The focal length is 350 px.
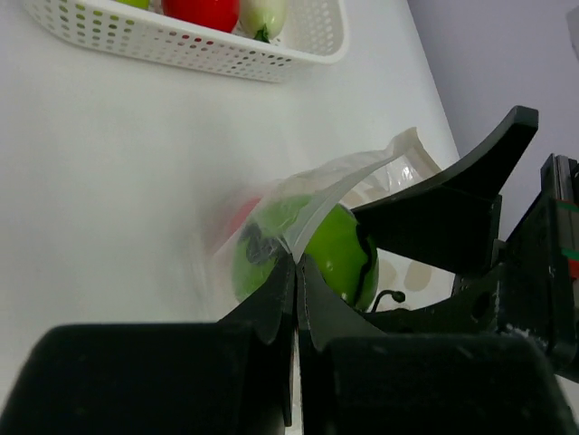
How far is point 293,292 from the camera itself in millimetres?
103

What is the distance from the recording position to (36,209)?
0.27 metres

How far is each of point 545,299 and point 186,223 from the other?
30.1 centimetres

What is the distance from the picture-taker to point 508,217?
2.270ft

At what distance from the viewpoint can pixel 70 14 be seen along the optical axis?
270mm

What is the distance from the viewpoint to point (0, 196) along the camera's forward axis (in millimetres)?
259

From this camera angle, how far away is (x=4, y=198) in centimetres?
26.0

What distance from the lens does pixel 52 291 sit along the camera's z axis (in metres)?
0.26

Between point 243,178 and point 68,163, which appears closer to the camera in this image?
point 68,163

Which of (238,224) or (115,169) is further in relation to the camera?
(238,224)

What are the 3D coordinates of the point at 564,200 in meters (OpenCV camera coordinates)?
(0.091, -0.006, 0.117)

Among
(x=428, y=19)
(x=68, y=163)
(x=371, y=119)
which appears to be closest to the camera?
(x=68, y=163)

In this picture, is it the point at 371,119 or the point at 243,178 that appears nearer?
the point at 243,178

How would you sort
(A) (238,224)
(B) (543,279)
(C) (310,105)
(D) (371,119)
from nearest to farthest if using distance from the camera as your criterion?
(B) (543,279) < (A) (238,224) < (C) (310,105) < (D) (371,119)

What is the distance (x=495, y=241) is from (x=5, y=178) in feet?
1.09

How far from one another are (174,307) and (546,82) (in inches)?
27.86

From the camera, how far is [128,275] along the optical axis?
297 millimetres

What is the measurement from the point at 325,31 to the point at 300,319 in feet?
1.48

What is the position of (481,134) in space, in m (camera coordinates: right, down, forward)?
(0.380, -0.169, 0.710)

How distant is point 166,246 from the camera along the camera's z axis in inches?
12.67

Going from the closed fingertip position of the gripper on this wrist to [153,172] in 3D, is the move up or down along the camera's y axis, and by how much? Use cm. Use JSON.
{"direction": "up", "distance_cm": 6.2}

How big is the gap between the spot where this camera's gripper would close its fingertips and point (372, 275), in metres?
0.05

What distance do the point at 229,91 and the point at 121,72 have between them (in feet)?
0.38

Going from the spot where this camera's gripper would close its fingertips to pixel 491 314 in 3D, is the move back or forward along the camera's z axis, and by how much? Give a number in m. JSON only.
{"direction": "back", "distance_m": 0.062}

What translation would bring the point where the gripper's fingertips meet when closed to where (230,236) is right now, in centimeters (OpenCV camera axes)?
(-6.6, -0.1, 21.2)

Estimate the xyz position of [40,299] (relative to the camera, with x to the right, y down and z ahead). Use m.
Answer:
(-0.187, 0.060, 0.257)

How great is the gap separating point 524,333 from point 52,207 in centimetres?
31.5
